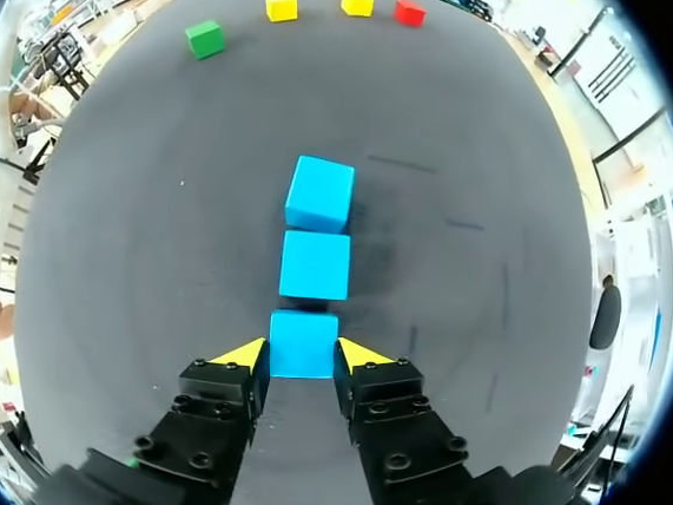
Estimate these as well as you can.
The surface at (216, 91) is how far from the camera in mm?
around 153 mm
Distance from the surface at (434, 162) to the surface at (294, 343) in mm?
around 153 mm
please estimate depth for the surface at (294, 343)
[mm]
around 103 mm
